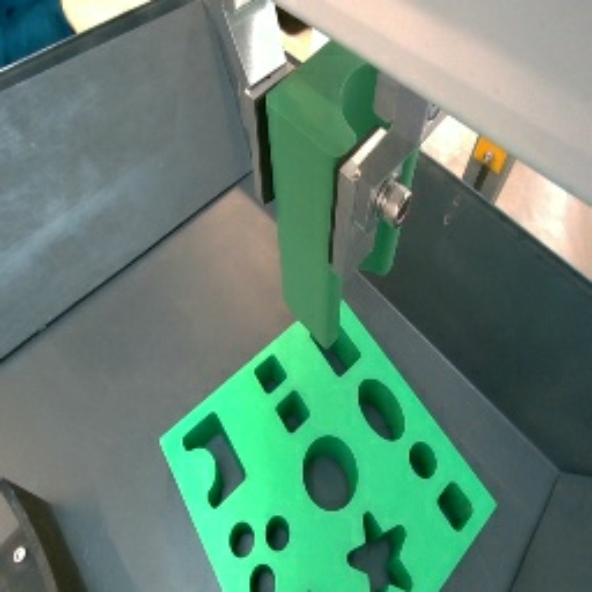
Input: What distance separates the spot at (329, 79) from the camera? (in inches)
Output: 5.0 inches.
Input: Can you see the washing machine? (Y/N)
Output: N.
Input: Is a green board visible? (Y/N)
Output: Y.
